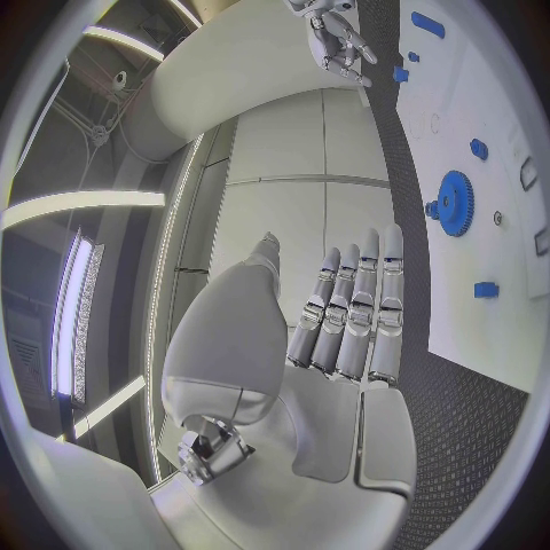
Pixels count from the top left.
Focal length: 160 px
- Find the distance between the surface at (x=293, y=312) and the camera. In centimetres, please. Number only.
= 93.7
- how much farther is the surface at (x=195, y=178) compared to the surface at (x=362, y=172)
In centimetres, please. Number only.
= 73.2
- How far does the camera sit from the surface at (x=206, y=166)? In centimetres, please. Number only.
= 165.2
- What depth would a depth sensor at the camera report for the surface at (x=329, y=217)? In centimetres, please. Number only.
= 91.5
- How far into the scene is the surface at (x=186, y=187), counting from the camera? In centimetres, please. Number only.
= 148.2
- What's the distance from my viewpoint to the surface at (x=225, y=237)? In centimetres, please. Number only.
= 113.7
